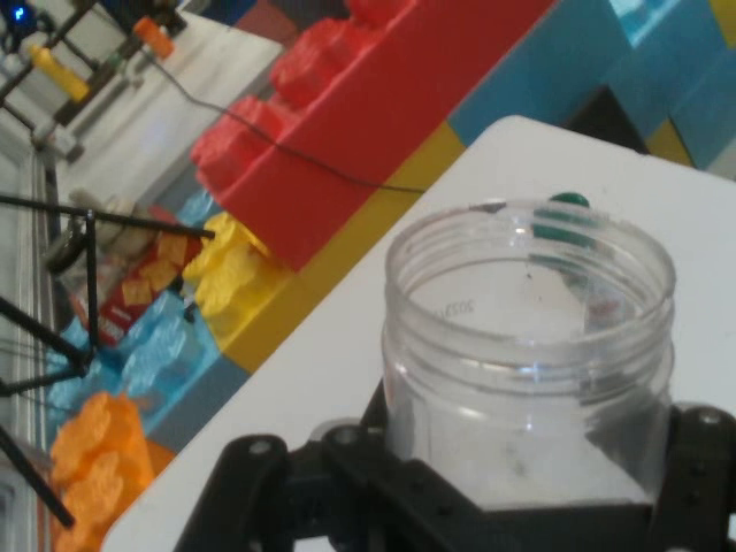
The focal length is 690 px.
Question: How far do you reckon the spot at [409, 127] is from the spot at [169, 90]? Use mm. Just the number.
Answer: 909

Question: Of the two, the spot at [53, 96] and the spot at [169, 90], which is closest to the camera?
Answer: spot at [169, 90]

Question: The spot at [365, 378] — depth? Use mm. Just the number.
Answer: 581

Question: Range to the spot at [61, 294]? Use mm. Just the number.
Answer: 1575

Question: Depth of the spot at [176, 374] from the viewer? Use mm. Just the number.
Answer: 932

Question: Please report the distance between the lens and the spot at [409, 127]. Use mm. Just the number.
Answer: 932

